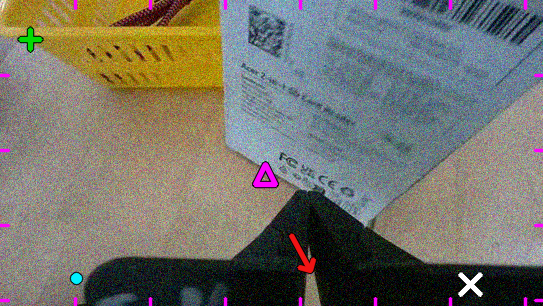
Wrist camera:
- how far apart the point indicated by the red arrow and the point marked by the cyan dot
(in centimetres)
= 11.2
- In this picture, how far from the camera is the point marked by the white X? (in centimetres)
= 3.4
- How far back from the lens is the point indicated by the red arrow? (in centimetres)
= 13.5
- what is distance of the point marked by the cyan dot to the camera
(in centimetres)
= 12.9
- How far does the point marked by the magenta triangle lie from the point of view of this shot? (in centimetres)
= 15.2
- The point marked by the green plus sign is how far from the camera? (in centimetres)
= 11.4
